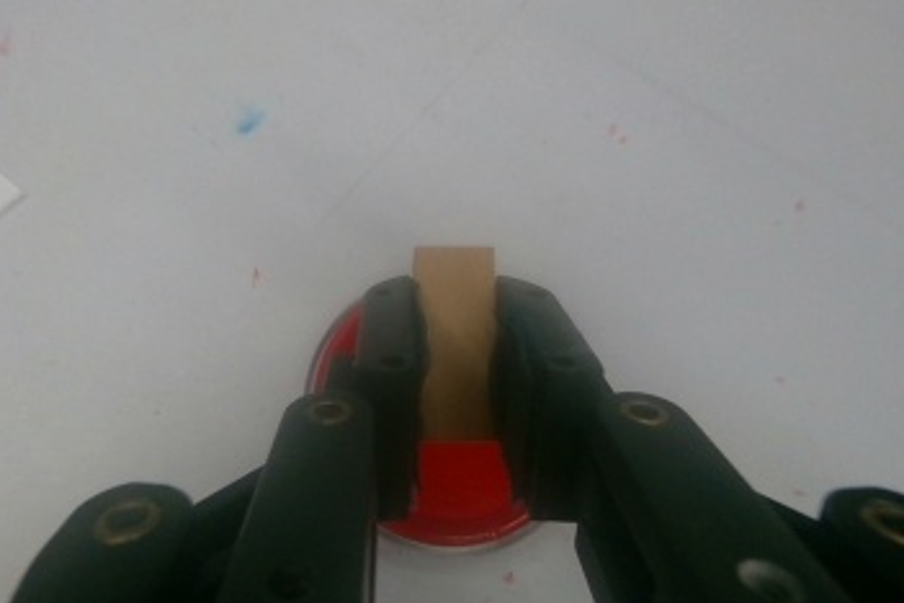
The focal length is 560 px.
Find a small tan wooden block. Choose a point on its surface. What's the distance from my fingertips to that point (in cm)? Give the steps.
Where the fingertips would meet: at (452, 341), depth ≈ 11.2 cm
Small tan wooden block: at (452, 269), depth ≈ 10.2 cm
Ahead = object depth − fingertip depth = 10.2 − 11.2 = -1.0 cm
Right of the fingertips ≈ -0.1 cm
Down from the fingertips ≈ -1.4 cm
Distance = √(ahead² + right² + down²) = √((-1.0)² + (-0.1)² + (-1.4)²) = 1.7 cm
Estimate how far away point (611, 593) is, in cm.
6.5
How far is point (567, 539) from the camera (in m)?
0.16
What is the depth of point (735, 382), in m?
0.18
